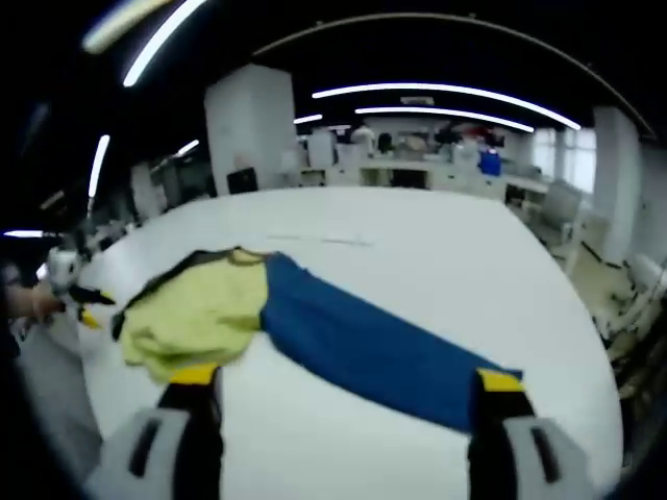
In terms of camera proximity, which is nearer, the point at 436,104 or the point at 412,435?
the point at 412,435

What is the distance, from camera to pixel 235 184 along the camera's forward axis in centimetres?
241.8

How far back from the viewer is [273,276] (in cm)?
36.7

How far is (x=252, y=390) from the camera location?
189mm

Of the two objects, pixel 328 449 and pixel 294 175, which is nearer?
pixel 328 449

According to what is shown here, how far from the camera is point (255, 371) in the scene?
210 millimetres

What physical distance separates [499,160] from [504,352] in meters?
2.447

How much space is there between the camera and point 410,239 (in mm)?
468

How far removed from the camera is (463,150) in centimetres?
178.5

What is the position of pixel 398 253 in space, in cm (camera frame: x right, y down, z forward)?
(10.7, -3.2, 41.3)

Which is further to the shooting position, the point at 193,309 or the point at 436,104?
the point at 436,104

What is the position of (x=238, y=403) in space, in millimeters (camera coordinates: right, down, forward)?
(-107, 136, 173)

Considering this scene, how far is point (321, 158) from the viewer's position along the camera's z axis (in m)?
2.295

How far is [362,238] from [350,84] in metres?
5.003

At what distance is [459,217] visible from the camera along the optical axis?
1.934 ft

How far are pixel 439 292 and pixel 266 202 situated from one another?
875 mm

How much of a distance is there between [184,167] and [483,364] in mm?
6217

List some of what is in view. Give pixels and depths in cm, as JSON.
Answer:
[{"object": "white pillar", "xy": [248, 130], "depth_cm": 219.2}]
